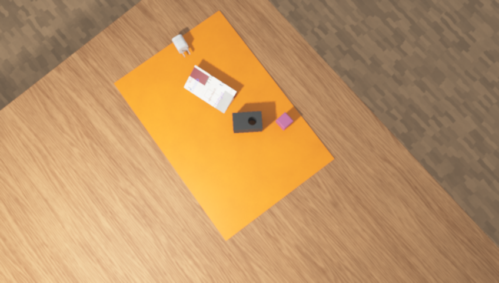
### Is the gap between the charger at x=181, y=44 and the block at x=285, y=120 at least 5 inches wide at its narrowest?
yes

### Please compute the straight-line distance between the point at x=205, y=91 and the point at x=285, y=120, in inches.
7 inches

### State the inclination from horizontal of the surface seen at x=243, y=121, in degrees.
0°

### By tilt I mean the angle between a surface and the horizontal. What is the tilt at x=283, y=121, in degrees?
1°

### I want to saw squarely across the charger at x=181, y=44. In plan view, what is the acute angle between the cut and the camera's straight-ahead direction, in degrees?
59°

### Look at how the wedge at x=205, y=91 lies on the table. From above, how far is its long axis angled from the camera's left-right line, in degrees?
33°

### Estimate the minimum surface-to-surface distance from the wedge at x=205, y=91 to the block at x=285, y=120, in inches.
4 inches

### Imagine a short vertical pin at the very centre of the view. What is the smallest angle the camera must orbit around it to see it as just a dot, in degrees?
9°

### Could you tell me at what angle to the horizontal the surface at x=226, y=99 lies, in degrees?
27°

